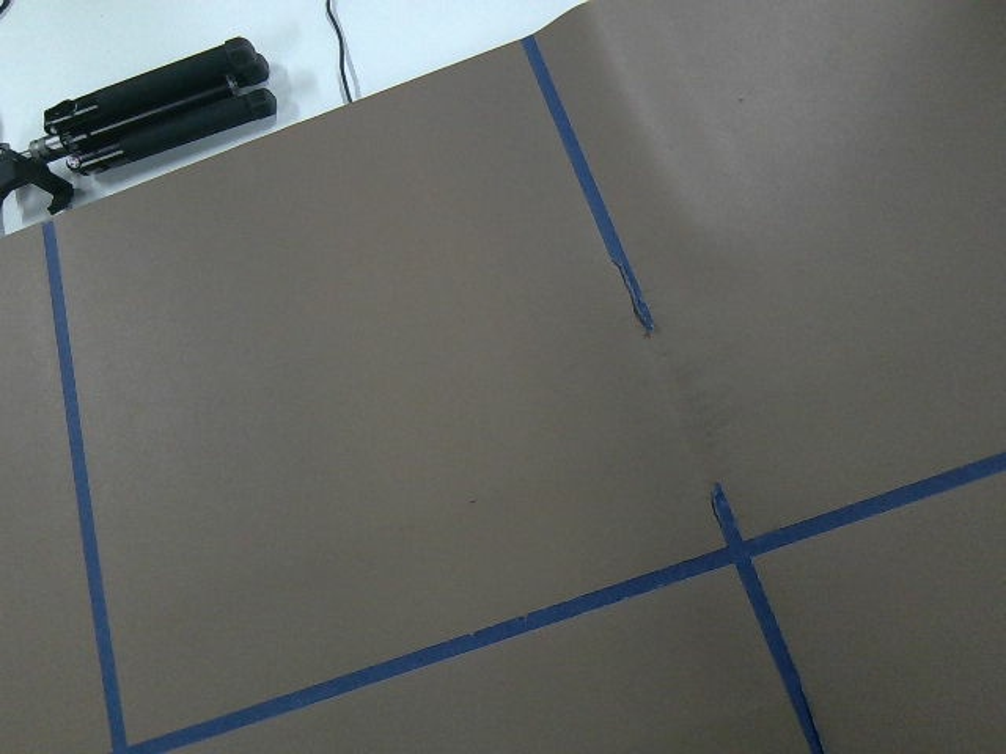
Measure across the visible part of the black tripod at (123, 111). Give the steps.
True size ≈ 6.8 cm
Opposite edges: (112, 85), (144, 156)
Apparent size = sqrt((144 - 112)^2 + (156 - 85)^2) = 78 px
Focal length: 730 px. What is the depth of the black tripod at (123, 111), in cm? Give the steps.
Depth = focal length * true size / apparent size = 730 * 6.8 / 78 = 63.6 cm
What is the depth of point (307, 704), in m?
0.452
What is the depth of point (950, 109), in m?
0.488
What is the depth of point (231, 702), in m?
0.459
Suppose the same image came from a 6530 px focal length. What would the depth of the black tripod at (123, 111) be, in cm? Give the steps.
Depth = focal length * true size / apparent size = 6530 * 6.8 / 78 = 569.3 cm
